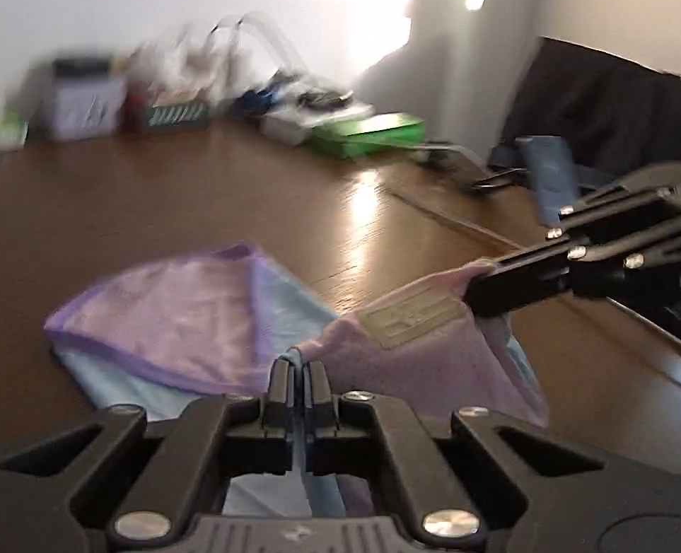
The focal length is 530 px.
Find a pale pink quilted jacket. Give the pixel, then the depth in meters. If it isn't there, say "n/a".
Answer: n/a
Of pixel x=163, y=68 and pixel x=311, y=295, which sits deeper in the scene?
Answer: Pixel x=163, y=68
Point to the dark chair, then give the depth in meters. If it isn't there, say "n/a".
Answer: x=605, y=118, 0.848 metres
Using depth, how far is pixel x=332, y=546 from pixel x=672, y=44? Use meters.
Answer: Approx. 1.324 metres
